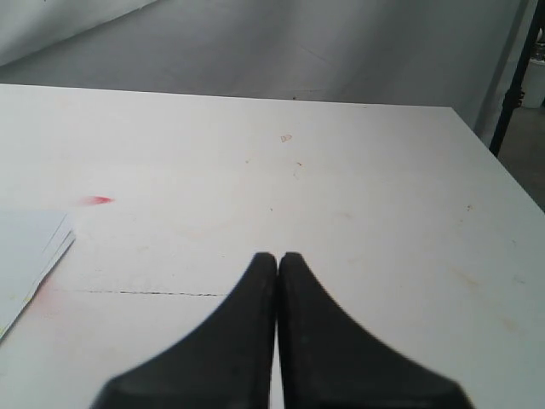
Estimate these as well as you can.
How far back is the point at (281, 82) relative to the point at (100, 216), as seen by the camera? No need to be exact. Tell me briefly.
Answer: Approximately 548 millimeters.
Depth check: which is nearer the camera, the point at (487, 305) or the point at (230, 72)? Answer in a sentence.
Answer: The nearer one is the point at (487, 305).
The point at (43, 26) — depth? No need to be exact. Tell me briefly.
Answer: Depth: 833 millimeters.
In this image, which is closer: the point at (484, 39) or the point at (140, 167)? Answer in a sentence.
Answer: It looks like the point at (140, 167) is nearer.
